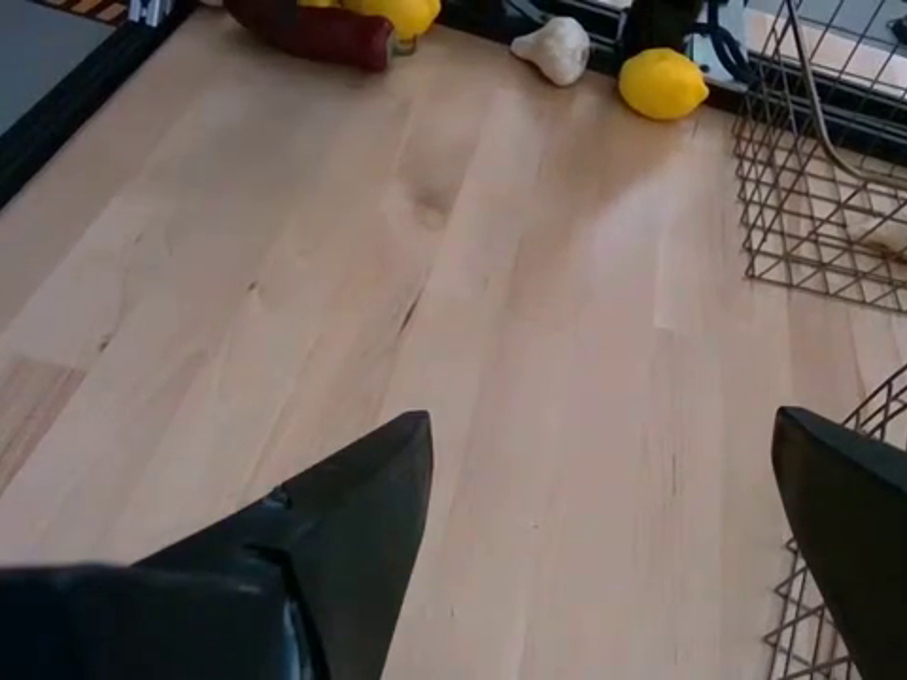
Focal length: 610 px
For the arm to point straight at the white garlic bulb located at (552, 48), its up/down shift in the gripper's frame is 10.3cm up.
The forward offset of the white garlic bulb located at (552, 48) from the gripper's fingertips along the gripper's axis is 43.6cm.
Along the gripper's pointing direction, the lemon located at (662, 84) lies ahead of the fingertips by 41.9cm.
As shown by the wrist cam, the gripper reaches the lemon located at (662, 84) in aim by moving up.
